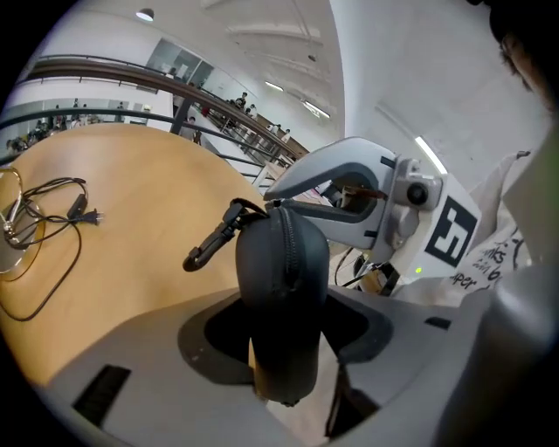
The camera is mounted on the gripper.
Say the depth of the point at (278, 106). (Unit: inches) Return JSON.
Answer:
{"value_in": 173.3}
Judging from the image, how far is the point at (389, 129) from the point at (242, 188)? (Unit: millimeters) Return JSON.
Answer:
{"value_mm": 4387}
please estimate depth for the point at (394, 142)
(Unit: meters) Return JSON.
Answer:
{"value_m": 2.802}
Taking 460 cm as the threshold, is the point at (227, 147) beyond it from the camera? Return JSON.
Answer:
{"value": false}
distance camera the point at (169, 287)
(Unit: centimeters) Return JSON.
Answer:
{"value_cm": 17.4}
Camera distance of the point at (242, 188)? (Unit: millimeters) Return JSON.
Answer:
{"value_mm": 580}
